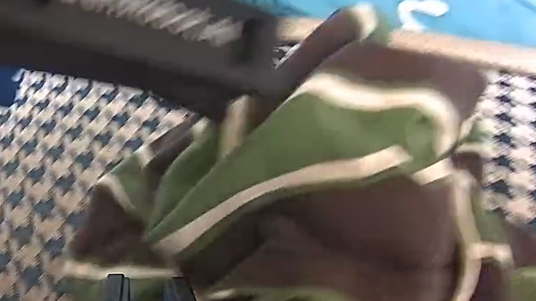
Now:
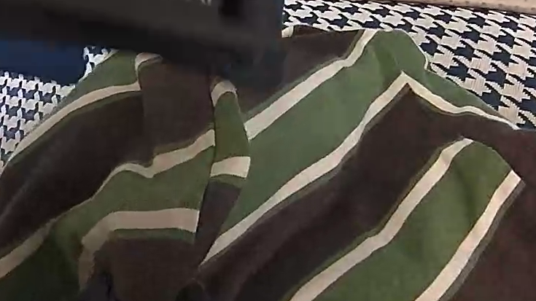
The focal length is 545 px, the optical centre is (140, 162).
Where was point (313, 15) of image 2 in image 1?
hidden
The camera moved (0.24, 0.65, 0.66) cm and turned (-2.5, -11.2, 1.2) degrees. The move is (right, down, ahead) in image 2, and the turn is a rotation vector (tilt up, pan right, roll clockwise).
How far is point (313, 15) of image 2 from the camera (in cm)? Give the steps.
Match in image 1: hidden, so can't triangulate
Depth ≈ 39.1 cm
